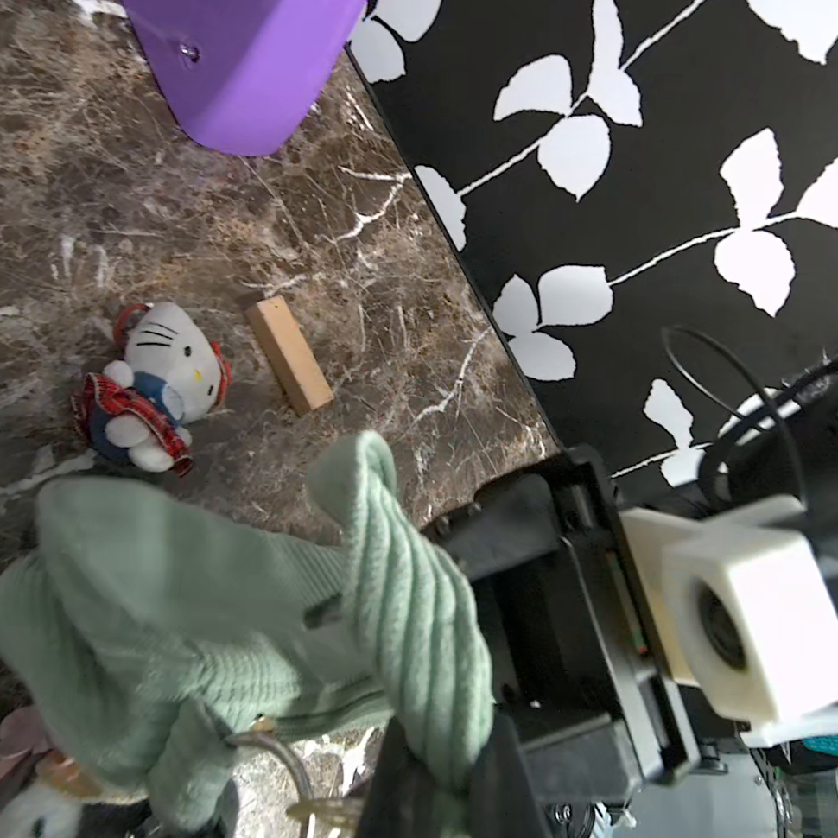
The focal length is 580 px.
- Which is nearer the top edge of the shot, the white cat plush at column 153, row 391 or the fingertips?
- The white cat plush at column 153, row 391
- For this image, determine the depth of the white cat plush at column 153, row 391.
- ~0.280 m
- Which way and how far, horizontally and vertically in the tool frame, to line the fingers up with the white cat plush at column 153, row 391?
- Left: 0.144 m and down: 0.031 m
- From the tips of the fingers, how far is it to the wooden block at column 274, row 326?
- ~0.327 m
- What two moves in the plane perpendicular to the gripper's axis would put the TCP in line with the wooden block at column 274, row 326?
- Left: 0.117 m and down: 0.039 m
